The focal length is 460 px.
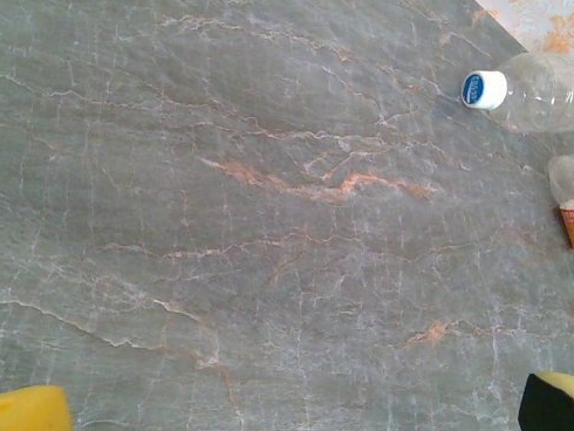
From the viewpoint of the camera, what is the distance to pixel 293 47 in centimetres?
30.4

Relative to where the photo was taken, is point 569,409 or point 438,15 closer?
point 569,409

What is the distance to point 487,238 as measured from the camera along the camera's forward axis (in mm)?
358

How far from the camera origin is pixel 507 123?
1.318 feet

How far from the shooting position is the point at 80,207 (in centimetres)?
20.5

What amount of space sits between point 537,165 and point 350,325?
281mm

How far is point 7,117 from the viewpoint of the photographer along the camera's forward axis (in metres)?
0.20

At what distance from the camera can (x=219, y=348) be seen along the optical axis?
22.1 cm

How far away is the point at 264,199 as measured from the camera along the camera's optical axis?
0.848ft

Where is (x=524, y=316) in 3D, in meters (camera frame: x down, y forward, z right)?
(0.079, 0.356, 0.185)

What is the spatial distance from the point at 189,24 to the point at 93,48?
0.196ft

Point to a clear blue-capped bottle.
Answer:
(545, 91)

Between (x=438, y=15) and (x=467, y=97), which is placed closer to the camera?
(x=467, y=97)

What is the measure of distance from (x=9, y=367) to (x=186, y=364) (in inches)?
2.80

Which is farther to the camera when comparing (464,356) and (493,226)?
(493,226)

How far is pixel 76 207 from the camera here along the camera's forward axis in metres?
0.20

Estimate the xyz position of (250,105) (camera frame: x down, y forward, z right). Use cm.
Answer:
(-6.4, 27.2, -2.2)

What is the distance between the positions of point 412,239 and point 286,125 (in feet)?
0.38
